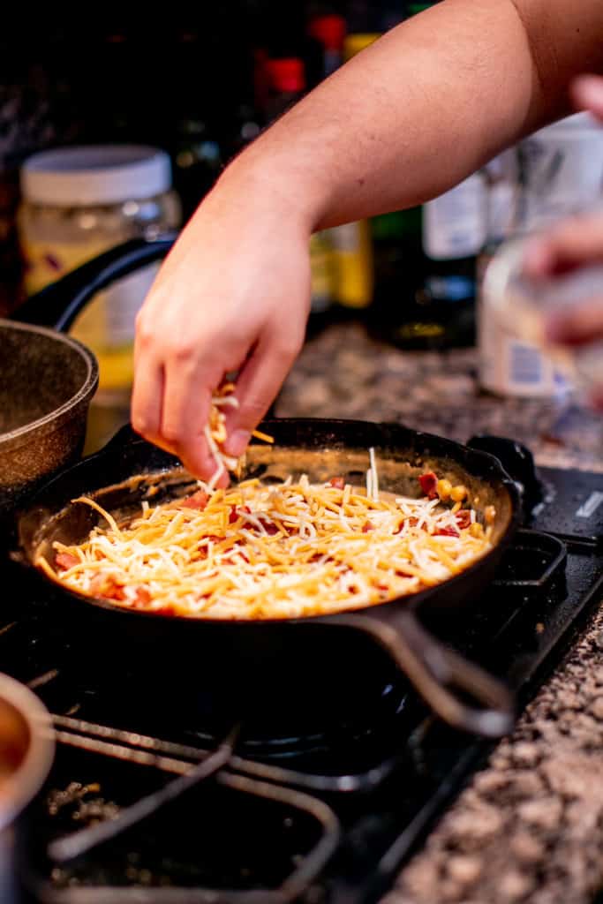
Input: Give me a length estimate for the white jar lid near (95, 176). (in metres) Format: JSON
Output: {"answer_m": 0.12}
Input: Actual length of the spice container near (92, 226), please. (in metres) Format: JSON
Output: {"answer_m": 0.20}
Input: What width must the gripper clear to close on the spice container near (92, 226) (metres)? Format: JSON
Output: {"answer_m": 0.12}
